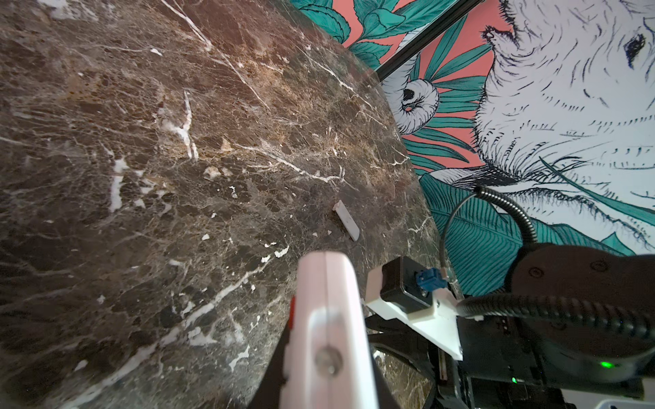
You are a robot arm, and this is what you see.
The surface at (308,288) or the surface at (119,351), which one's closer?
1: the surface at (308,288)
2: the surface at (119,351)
1
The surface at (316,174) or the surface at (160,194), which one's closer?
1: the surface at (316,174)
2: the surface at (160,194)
2
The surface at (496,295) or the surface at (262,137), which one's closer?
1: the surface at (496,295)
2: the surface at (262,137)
1
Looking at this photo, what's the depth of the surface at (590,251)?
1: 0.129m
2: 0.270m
1
